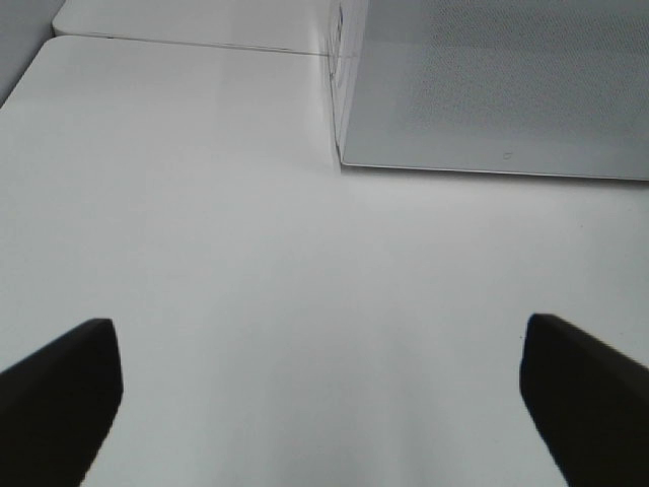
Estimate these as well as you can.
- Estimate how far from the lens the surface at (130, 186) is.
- It's roughly 487 mm from the lens.
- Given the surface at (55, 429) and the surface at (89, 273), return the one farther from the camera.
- The surface at (89, 273) is further.
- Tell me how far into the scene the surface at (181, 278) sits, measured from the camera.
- The camera is 418 mm from the surface at (181, 278).
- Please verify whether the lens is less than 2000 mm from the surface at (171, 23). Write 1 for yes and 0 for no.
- 1
